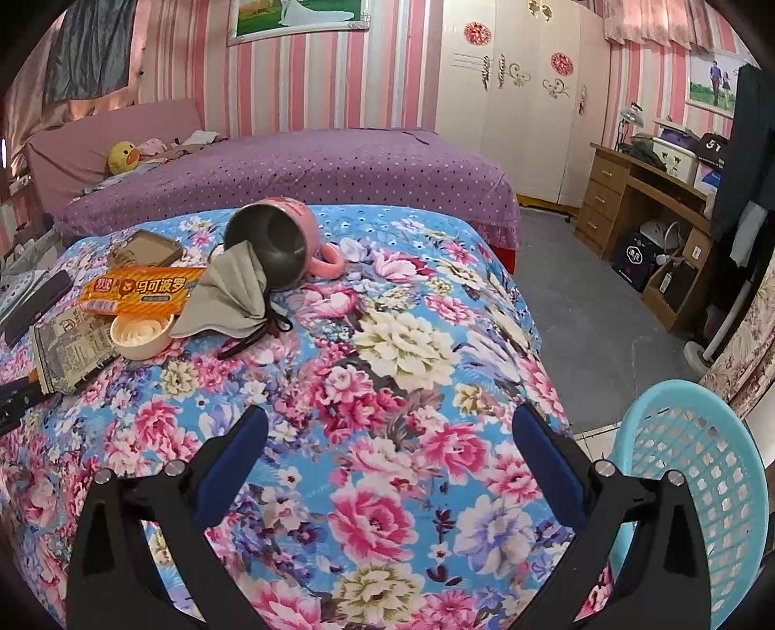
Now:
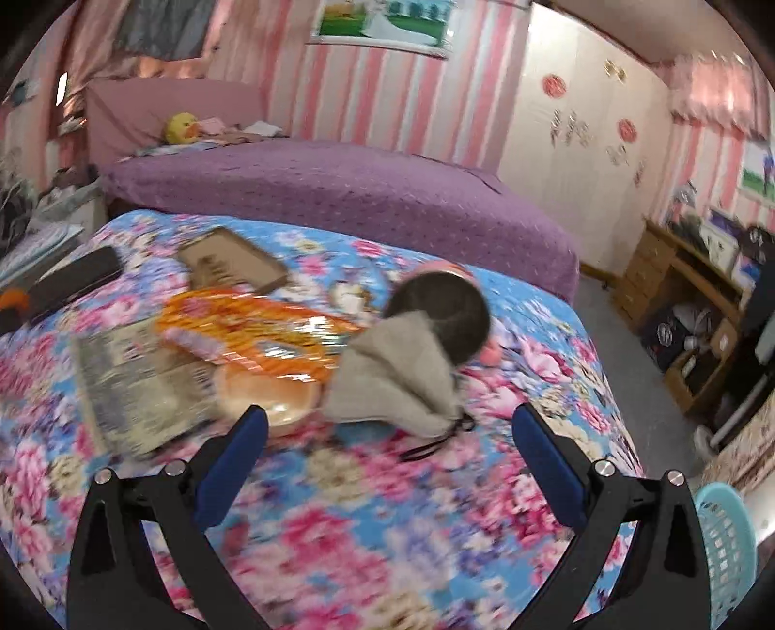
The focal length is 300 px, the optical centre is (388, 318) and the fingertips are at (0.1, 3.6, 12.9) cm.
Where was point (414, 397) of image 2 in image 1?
[238, 309]
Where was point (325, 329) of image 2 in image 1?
[188, 277]
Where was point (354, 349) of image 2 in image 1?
[199, 284]
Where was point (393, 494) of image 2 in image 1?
[211, 386]
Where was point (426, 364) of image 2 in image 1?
[240, 279]
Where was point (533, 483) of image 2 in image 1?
[349, 375]
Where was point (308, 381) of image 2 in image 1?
[170, 315]
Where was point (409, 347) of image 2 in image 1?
[230, 270]
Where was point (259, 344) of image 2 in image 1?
[143, 298]
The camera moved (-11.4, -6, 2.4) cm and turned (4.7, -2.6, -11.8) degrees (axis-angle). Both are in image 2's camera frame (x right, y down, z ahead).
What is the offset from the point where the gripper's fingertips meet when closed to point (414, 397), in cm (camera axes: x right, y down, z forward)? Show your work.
Same point in image 1: (238, 309)
Lens distortion: too large to triangulate
Depth ≈ 17.4 cm
Right of the camera = (x − centre x) × depth / focal length = (414 − 388) × 17.4 / 300 = 1.5 cm
Down from the camera = (y − centre y) × depth / focal length = (397 − 318) × 17.4 / 300 = 4.6 cm
From the fingertips = (right, down, depth) − fingertips = (1.5, 4.6, 17.4) − (0.1, 3.6, 12.9) = (1.4, 1.0, 4.5) cm
Would the fingertips close on that exact spot? no
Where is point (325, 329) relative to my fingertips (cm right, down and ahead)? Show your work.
Same point in image 1: (188, 277)
Lens distortion: too large to triangulate
Depth ≈ 20.9 cm
Right of the camera = (x − centre x) × depth / focal length = (325 − 388) × 20.9 / 300 = -4.4 cm
Down from the camera = (y − centre y) × depth / focal length = (329 − 318) × 20.9 / 300 = 0.8 cm
From the fingertips = (right, down, depth) − fingertips = (-4.4, 0.8, 20.9) − (0.1, 3.6, 12.9) = (-4.5, -2.8, 8.0) cm
Would the fingertips close on that exact spot? no
